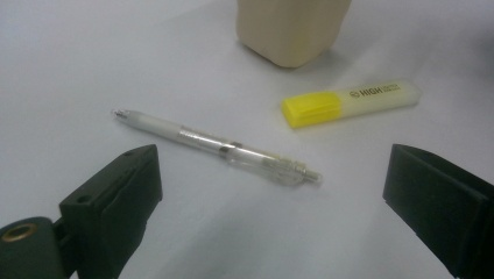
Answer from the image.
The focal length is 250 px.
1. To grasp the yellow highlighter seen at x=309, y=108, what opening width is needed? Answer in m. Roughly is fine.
0.02 m
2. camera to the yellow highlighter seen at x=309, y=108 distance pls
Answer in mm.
183 mm
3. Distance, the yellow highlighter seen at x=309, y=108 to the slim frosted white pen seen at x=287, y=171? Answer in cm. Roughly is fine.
5 cm
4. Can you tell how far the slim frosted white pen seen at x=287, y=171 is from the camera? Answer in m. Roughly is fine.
0.16 m
